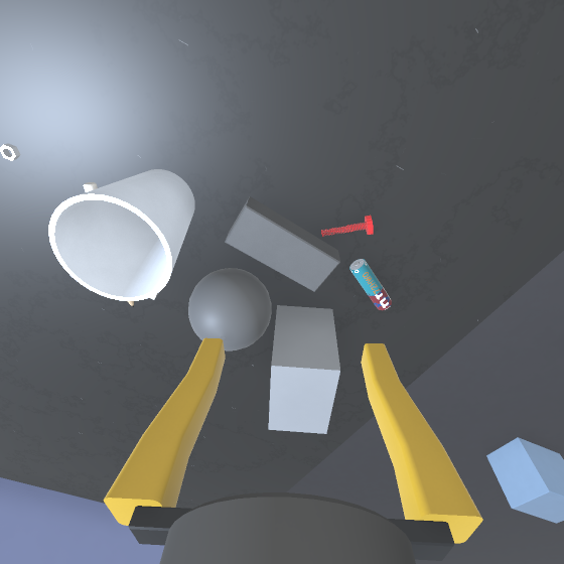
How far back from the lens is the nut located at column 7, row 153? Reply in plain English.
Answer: I'd say 23.5 cm.
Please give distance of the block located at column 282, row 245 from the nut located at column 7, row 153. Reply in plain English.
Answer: Somewhere around 20.9 cm.
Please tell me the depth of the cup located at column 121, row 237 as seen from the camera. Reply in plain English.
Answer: I'd say 22.8 cm.
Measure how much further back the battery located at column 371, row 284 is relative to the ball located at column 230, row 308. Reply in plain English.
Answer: Roughly 3.6 cm.
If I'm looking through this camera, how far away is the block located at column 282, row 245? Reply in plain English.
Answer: About 24.4 cm from the camera.
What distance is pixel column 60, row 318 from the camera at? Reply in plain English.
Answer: 32.6 cm, roughly.
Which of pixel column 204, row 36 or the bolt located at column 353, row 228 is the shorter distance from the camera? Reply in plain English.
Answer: pixel column 204, row 36
